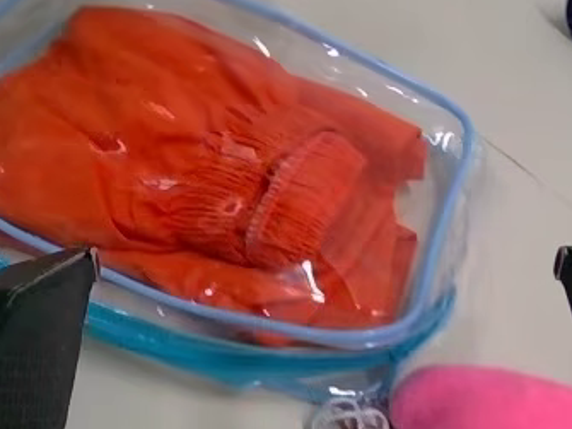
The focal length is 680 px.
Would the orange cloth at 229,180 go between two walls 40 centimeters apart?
Yes

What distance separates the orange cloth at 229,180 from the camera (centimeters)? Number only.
27.1

